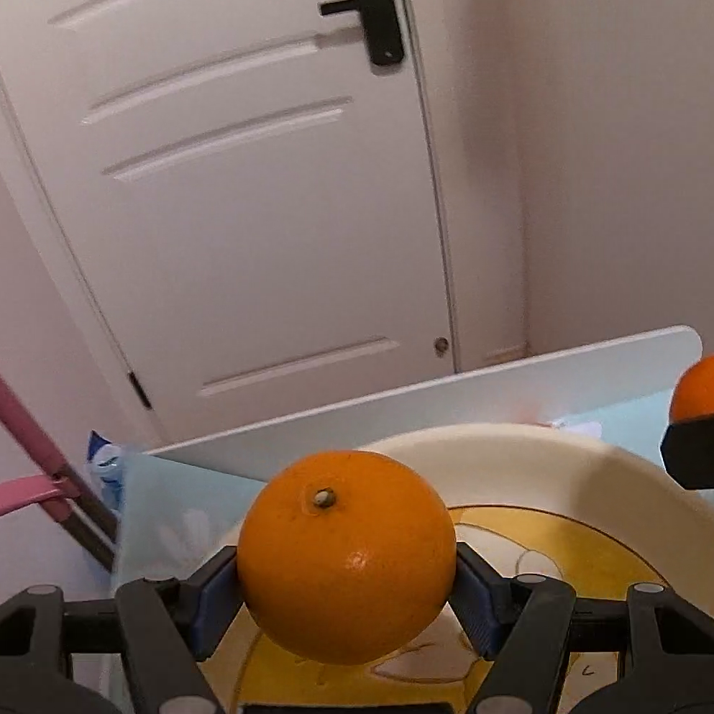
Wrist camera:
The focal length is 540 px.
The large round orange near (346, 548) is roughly 5.5 cm across.
